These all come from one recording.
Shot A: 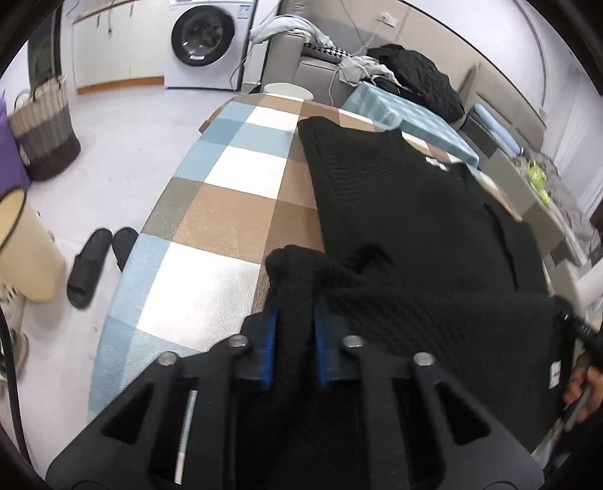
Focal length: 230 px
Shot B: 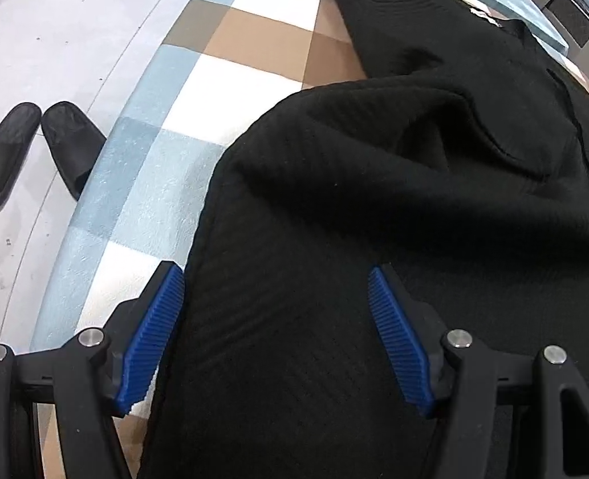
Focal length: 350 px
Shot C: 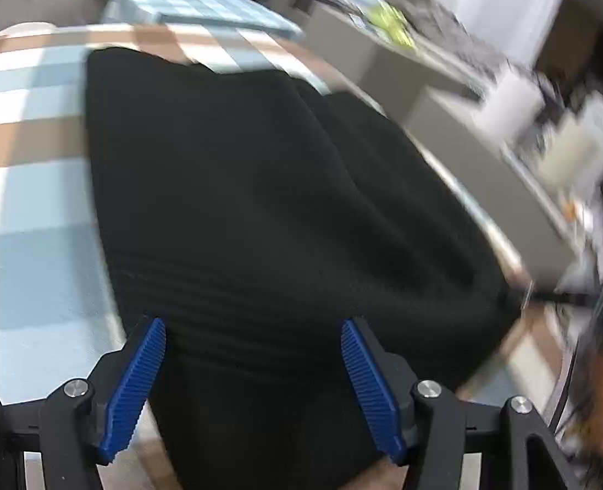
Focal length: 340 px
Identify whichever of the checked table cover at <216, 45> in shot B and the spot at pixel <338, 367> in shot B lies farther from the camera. The checked table cover at <216, 45> in shot B sits farther back.
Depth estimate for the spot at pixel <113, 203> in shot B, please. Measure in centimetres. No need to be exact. Somewhere near 15 centimetres.
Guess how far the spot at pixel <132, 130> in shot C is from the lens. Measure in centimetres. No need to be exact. Maybe 21 centimetres.
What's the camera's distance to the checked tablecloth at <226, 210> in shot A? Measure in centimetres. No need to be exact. Looks like 18 centimetres.
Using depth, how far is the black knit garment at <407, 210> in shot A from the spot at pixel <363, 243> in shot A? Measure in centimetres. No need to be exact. I'd say 9 centimetres.
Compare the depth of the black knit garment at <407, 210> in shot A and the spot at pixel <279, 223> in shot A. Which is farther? The black knit garment at <407, 210> in shot A lies farther out.
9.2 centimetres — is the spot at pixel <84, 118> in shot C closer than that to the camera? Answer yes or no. no
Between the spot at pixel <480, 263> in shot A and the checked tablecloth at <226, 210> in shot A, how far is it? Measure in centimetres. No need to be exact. Just about 27 centimetres.
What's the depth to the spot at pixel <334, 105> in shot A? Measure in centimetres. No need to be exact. Approximately 136 centimetres.
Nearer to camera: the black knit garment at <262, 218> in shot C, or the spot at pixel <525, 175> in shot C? Looks like the black knit garment at <262, 218> in shot C.
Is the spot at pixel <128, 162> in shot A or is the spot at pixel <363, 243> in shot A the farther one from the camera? Probably the spot at pixel <128, 162> in shot A.
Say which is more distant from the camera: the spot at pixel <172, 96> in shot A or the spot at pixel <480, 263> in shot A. The spot at pixel <172, 96> in shot A is deeper.
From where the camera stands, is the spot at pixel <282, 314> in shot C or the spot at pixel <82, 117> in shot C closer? Going with the spot at pixel <282, 314> in shot C.
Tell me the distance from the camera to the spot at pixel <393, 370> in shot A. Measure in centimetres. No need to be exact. 6 centimetres, roughly.
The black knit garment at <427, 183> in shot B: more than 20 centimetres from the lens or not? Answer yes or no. no
